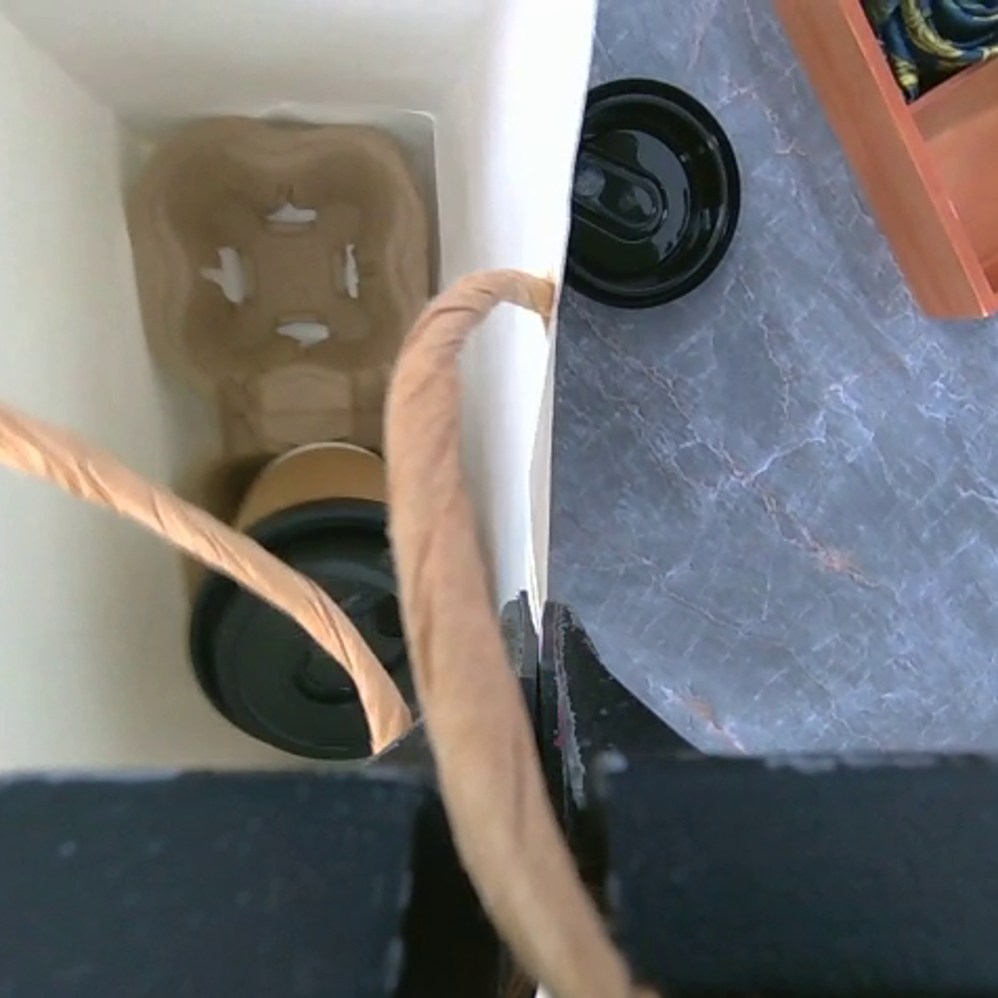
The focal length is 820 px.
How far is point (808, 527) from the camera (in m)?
0.40
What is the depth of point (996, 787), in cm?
3.4
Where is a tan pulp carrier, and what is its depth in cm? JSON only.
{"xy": [288, 254], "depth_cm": 27.4}
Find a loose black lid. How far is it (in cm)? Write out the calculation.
Position in the image: (653, 162)
Edges: (647, 307), (665, 83)
Apparent span = sqrt((665 - 647)^2 + (307 - 83)^2) = 225 px
Physical span: about 8.8 cm
Depth = focal length * physical span / apparent span = 820 * 8.8 / 225 = 32.1 cm
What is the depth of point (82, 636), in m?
0.21
